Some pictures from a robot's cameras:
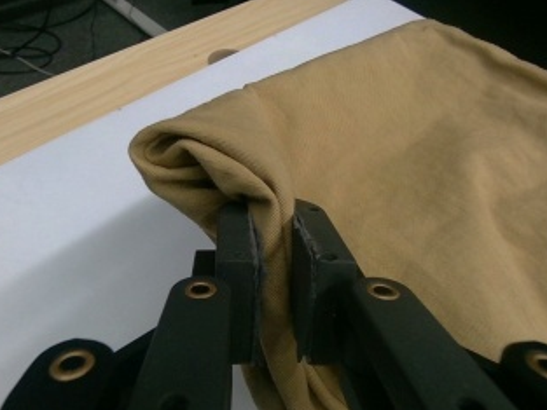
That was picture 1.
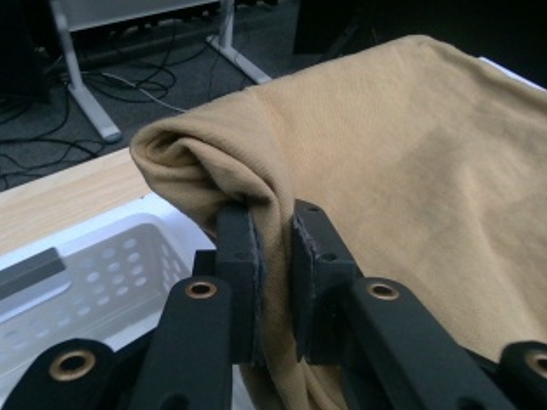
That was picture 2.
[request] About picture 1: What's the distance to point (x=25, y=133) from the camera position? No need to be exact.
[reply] About 30 centimetres
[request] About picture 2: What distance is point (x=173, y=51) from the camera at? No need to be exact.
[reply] About 181 centimetres
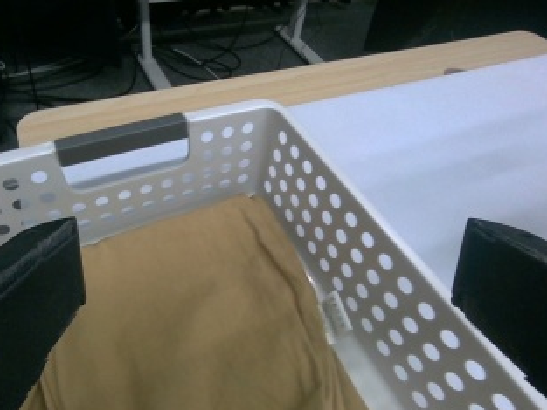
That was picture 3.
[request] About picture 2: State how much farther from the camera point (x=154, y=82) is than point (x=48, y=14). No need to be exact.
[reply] About 29 centimetres
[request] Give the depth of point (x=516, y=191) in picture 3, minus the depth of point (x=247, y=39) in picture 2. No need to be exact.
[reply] -158 centimetres
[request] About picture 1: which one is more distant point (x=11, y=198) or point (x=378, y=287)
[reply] Point (x=11, y=198)
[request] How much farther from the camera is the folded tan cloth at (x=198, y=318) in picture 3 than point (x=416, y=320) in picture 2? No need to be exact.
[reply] 15 centimetres
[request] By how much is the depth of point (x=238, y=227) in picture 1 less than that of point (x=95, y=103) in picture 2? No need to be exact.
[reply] 135 centimetres
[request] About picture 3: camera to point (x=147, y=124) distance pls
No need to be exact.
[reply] About 22 centimetres
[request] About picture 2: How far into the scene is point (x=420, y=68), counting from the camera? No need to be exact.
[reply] About 19 centimetres
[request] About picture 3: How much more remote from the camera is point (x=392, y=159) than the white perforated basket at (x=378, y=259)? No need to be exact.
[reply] About 17 centimetres
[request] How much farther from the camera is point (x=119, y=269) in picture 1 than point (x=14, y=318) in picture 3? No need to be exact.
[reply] 17 centimetres
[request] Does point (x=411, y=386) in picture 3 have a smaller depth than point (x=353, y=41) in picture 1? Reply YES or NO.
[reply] YES
